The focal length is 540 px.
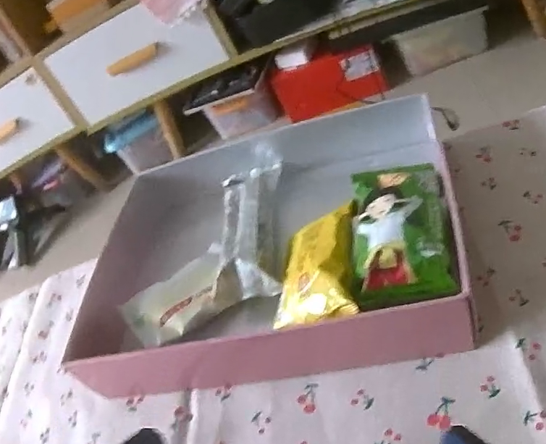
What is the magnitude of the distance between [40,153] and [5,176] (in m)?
0.139

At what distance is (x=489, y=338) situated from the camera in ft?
0.869

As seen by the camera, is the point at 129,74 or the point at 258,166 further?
the point at 129,74

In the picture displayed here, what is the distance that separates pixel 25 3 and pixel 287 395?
1134 millimetres

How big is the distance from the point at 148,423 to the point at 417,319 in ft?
0.585

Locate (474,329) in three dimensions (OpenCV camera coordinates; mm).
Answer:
(102, 52, 255)

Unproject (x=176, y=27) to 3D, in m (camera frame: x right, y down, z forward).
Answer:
(-0.196, -0.396, 1.035)

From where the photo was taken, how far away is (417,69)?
3.649ft

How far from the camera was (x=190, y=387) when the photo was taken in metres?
0.320

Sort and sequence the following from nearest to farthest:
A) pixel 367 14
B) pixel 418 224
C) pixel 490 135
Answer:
pixel 418 224 < pixel 490 135 < pixel 367 14

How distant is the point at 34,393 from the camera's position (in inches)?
15.25

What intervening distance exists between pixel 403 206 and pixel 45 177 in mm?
1214

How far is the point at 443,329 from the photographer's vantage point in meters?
0.256

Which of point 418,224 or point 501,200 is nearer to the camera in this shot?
point 418,224

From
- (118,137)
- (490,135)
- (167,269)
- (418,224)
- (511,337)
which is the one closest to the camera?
(511,337)

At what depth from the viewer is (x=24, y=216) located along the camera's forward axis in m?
1.275

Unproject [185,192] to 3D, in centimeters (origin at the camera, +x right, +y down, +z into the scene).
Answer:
(-7.5, -2.6, 46.2)

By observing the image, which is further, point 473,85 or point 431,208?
point 473,85

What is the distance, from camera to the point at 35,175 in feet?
4.341

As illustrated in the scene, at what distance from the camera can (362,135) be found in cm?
40.9

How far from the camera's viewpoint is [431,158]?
386 millimetres

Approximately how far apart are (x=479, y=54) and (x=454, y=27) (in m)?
0.092

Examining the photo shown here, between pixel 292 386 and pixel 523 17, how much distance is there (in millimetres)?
1156
